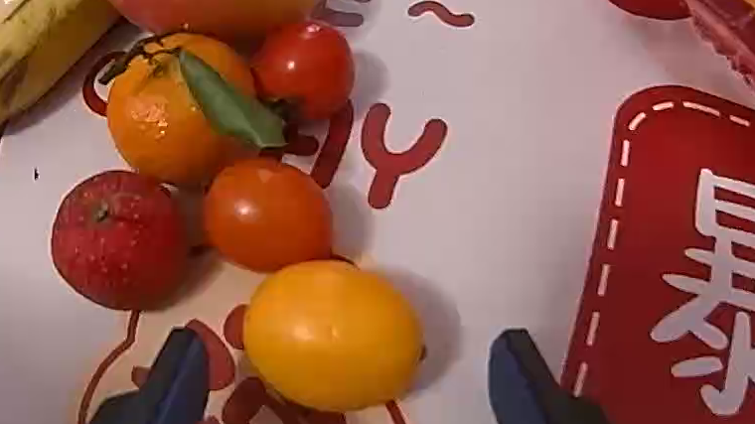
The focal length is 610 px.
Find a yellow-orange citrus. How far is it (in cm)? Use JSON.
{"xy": [334, 335], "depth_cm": 11.5}
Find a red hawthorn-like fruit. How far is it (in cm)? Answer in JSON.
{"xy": [118, 240], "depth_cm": 12.9}
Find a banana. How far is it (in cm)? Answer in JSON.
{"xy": [39, 32], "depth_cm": 16.4}
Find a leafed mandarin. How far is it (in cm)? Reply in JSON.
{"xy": [178, 106], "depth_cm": 14.0}
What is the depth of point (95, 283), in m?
0.13
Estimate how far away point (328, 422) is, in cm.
13.2
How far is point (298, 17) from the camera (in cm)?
16.7
